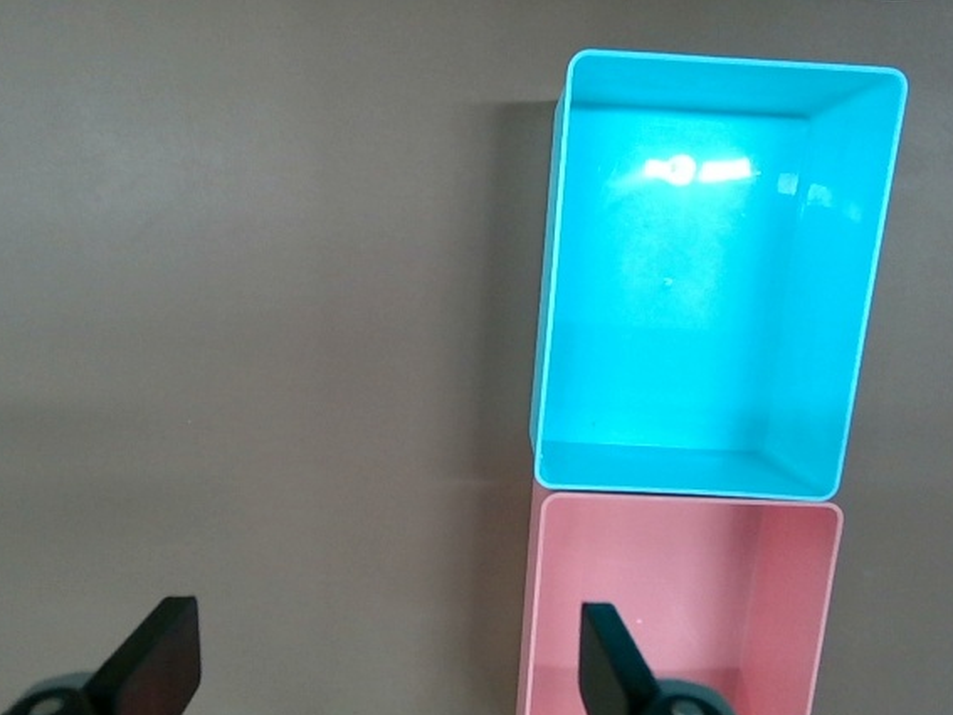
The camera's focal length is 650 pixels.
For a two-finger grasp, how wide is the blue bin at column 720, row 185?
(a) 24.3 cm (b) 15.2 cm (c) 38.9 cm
(a)
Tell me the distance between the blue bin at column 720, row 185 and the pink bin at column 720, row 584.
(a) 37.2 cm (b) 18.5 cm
(a)
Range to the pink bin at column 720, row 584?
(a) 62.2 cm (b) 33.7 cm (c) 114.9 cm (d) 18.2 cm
(a)
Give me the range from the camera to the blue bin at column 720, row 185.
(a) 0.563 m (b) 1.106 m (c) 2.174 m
(a)
